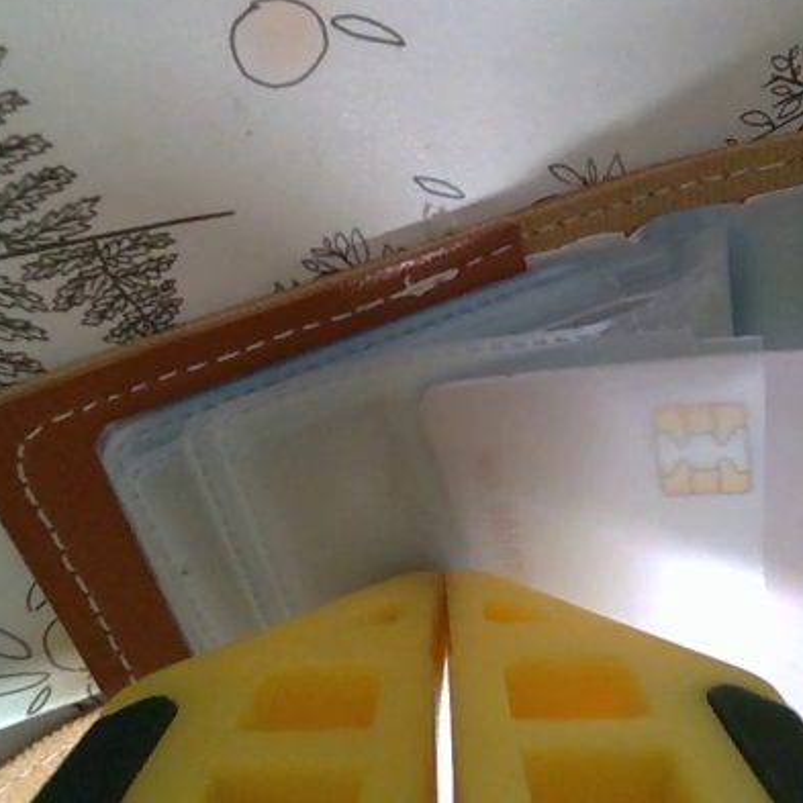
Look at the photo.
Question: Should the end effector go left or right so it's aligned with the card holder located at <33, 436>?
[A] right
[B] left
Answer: B

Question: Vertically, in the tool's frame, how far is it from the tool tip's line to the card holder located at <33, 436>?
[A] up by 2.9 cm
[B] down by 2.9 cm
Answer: A

